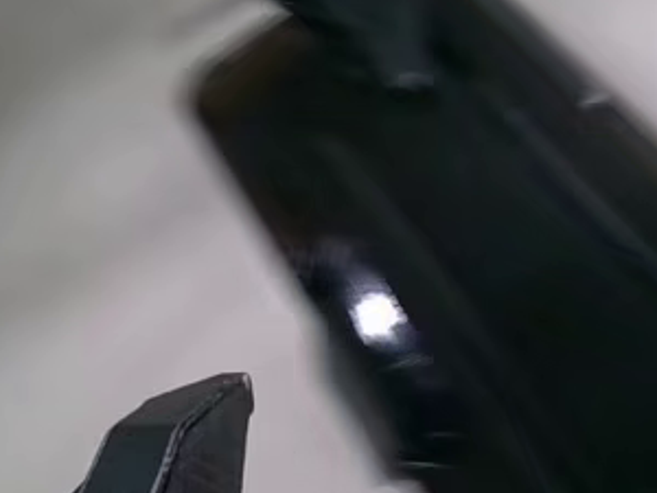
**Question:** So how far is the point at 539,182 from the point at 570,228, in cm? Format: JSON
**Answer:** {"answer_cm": 1.3}

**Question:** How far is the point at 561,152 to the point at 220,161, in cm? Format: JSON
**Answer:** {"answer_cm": 8.8}

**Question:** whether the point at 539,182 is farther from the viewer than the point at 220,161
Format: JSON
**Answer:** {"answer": false}

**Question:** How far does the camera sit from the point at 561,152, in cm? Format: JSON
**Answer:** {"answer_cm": 18.3}

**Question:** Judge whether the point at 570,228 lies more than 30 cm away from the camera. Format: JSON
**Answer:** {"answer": false}

